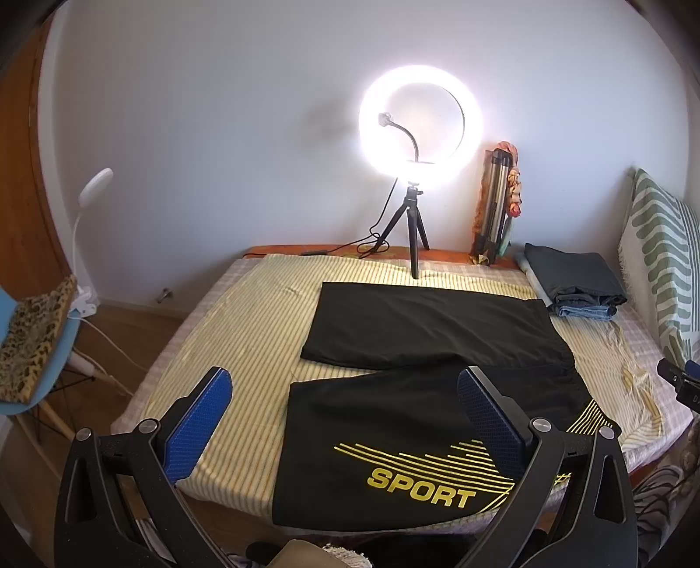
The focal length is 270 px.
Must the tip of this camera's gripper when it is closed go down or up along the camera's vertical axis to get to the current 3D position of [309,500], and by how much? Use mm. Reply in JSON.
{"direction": "down", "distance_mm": 188}

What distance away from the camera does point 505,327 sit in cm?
42.1

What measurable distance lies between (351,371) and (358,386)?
3.5 centimetres

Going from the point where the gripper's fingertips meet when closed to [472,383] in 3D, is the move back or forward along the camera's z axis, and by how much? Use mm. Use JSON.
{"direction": "back", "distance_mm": 39}

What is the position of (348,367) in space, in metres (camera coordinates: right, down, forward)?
(0.005, 0.112, 0.380)

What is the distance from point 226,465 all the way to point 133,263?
106.0 cm

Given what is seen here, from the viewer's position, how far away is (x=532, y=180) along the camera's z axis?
21.41 inches

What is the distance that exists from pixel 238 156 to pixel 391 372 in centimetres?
64.7

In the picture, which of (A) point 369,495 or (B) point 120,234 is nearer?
(A) point 369,495

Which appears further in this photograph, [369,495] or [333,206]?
[333,206]

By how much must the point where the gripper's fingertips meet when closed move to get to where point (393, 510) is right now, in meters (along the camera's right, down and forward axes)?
(0.050, 0.196, 0.076)

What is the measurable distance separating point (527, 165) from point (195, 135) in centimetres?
90.9

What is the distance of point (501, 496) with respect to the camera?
196mm

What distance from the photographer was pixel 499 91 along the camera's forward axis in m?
0.431

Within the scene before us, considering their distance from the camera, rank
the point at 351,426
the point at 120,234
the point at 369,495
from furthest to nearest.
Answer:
1. the point at 120,234
2. the point at 351,426
3. the point at 369,495

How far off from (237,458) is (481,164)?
2.458 feet

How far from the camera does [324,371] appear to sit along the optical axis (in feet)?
1.235

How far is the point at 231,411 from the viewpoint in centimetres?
31.4

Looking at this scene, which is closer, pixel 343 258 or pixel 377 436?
pixel 377 436

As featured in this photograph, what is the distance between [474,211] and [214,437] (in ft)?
2.383

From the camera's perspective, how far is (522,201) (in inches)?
22.95

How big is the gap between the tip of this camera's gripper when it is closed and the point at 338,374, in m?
0.255

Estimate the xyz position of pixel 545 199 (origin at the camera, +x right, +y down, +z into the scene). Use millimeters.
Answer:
(554, -251, 561)

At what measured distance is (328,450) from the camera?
0.890 ft

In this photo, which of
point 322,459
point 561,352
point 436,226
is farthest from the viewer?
point 436,226

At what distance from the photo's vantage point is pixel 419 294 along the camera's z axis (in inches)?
20.36

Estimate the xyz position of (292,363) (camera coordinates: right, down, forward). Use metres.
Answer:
(-0.080, 0.111, 0.389)
